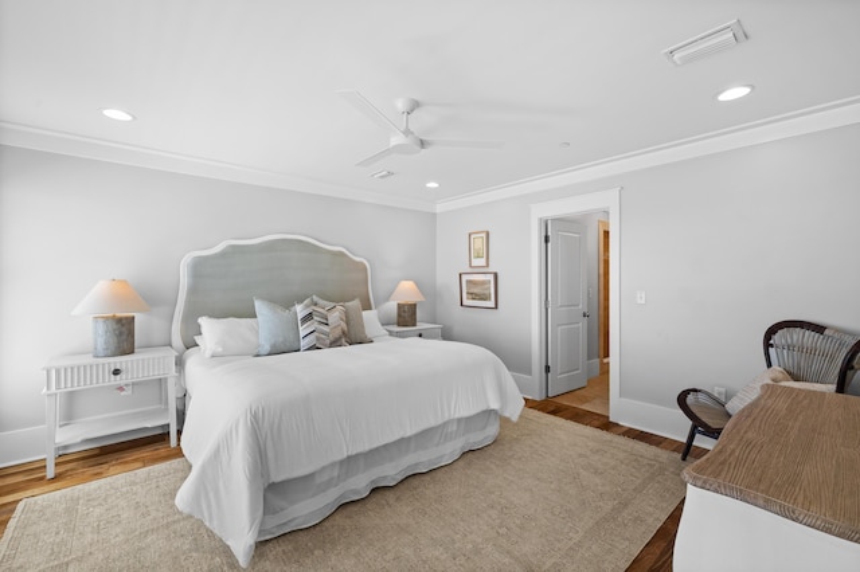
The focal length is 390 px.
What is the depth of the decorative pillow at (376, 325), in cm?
423.8
